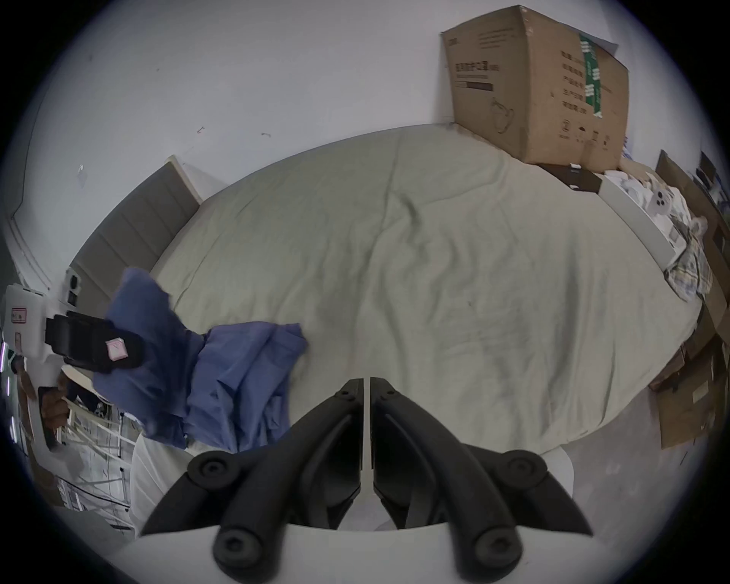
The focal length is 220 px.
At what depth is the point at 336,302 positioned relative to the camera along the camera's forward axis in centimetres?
28.3

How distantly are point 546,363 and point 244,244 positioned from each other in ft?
1.929

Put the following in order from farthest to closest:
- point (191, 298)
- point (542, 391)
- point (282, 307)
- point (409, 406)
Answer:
point (191, 298), point (282, 307), point (542, 391), point (409, 406)

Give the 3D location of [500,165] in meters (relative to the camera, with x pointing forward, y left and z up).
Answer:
(0.425, -0.350, 0.327)

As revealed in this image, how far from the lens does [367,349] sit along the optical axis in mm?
234

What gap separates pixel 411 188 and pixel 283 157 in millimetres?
868

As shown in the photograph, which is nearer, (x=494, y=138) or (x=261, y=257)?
(x=261, y=257)

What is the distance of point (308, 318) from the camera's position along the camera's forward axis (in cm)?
27.7

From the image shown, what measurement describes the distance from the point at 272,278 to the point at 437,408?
0.310 m

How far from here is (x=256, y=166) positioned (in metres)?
0.939

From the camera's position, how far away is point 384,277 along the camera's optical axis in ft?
0.941

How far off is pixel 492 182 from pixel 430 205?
0.588ft

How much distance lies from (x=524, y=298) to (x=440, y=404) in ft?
0.539

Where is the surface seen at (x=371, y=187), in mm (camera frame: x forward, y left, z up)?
(457, -15, 239)

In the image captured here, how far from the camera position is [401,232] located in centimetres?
33.4

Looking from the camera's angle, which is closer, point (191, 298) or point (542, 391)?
point (542, 391)

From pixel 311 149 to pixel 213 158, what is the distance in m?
0.578

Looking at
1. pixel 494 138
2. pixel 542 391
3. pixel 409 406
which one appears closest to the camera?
pixel 409 406

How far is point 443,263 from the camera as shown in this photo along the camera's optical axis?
0.922ft

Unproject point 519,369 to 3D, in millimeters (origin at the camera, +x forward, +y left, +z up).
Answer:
(177, -161, -80)

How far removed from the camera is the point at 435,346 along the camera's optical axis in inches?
8.58

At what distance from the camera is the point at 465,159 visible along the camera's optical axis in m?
0.474

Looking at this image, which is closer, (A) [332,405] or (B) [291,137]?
(A) [332,405]
